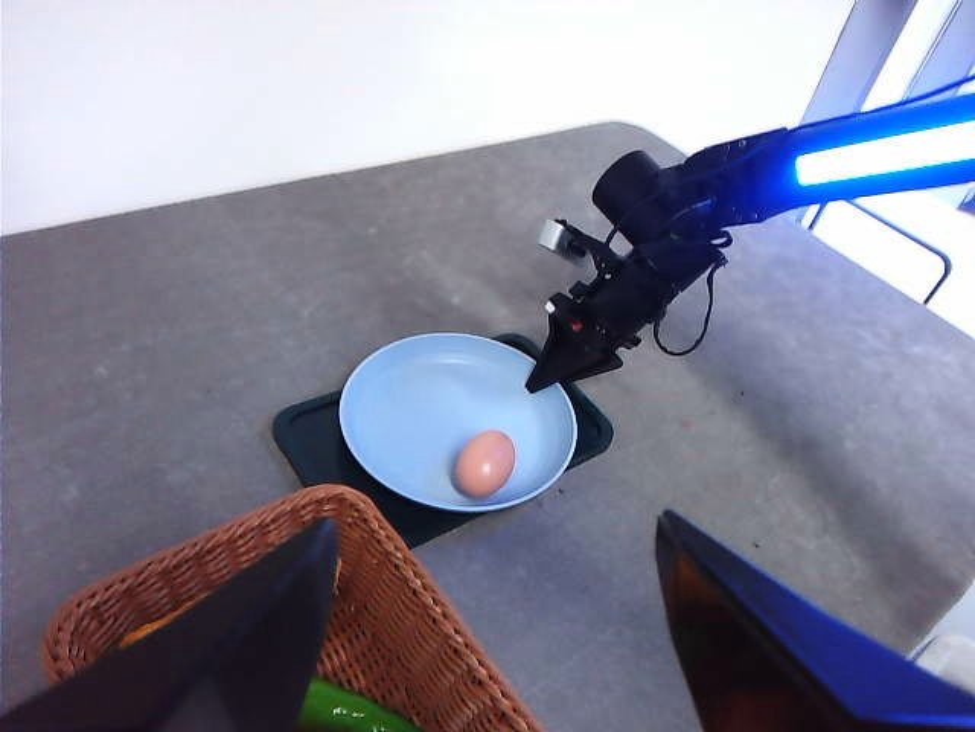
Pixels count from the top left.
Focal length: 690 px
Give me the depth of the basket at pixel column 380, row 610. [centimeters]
45.7 centimeters

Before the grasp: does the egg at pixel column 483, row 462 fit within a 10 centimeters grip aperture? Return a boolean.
true

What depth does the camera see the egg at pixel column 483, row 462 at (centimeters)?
55.9 centimeters

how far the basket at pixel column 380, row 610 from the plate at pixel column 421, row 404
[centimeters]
21.2 centimeters

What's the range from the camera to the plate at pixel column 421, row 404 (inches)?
24.7 inches

